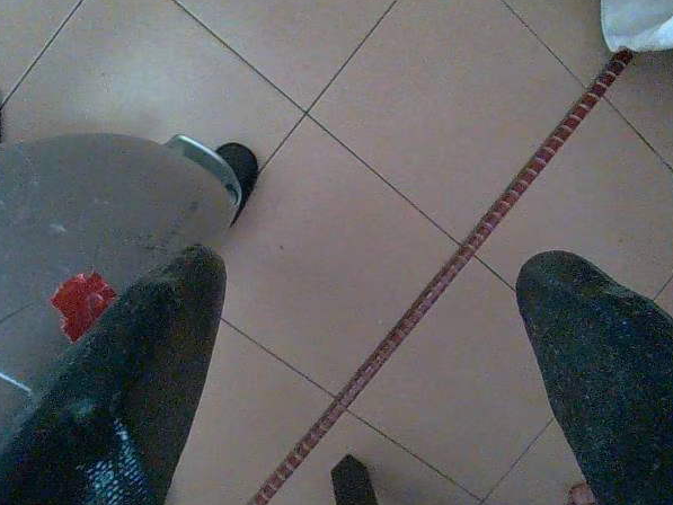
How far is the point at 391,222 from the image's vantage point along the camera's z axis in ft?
2.166

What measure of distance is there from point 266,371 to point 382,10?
53.1 cm

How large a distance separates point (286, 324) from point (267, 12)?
42.3cm

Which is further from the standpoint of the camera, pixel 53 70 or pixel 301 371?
pixel 301 371

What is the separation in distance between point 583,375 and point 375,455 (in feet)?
2.367

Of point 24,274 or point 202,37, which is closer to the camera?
point 24,274

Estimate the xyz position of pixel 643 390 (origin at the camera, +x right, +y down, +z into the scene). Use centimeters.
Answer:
(4.2, 1.9, 6.4)

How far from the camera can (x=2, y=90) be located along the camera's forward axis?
55.3 centimetres

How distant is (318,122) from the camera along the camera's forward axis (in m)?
0.615

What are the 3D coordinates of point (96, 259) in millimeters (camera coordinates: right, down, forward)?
(-59, 2, 111)

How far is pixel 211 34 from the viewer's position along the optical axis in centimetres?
56.9

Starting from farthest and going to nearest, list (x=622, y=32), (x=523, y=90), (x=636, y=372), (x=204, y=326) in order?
(x=523, y=90) > (x=622, y=32) > (x=204, y=326) > (x=636, y=372)

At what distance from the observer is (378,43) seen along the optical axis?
596 mm

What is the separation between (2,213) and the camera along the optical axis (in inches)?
4.25

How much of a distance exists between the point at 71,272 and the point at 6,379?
27 mm

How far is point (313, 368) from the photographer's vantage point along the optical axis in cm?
68.8

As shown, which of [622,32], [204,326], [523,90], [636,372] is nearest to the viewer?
[636,372]

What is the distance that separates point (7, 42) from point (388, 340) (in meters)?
0.640

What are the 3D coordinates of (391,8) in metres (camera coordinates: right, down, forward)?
(0.072, -0.322, 0.589)

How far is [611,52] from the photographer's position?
64.2 centimetres

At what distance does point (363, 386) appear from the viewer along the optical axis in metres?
0.707

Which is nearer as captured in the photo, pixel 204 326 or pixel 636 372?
pixel 636 372
